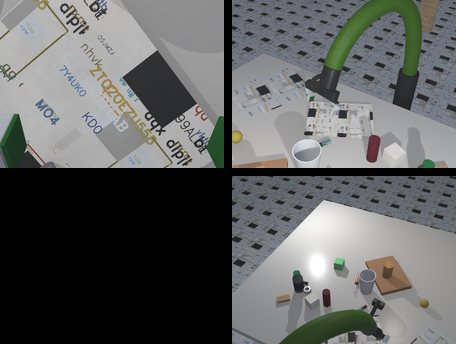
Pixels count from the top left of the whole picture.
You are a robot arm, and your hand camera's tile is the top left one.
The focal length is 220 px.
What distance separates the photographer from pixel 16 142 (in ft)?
0.329

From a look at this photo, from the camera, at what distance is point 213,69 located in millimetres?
153

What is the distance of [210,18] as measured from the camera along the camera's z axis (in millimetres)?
149

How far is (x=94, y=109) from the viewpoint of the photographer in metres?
0.144

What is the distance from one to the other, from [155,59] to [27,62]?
0.082 metres

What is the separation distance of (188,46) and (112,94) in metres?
0.060

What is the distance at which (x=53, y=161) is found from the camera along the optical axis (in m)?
0.149

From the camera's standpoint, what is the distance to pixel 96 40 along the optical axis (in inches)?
5.44

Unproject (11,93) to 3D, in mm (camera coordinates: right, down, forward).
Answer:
(-67, 6, 141)

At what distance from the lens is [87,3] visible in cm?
13.5

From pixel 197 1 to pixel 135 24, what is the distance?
0.045m

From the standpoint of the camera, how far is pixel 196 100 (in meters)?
0.156

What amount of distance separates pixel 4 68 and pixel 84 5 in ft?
0.215

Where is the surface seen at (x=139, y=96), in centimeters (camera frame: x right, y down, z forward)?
(1.8, 0.8, 14.4)
